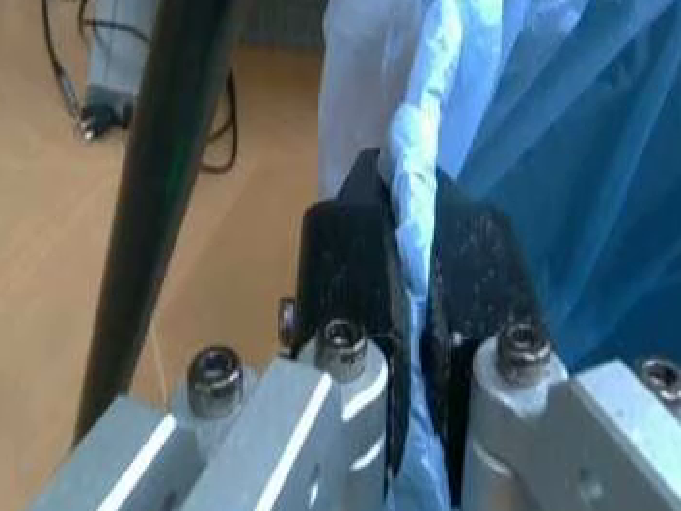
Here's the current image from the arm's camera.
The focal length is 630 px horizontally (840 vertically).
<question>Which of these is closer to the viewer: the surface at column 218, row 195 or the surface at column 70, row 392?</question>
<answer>The surface at column 70, row 392.</answer>
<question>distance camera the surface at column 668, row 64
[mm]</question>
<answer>About 175 millimetres.</answer>
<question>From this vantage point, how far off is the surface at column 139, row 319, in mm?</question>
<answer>About 447 millimetres.</answer>
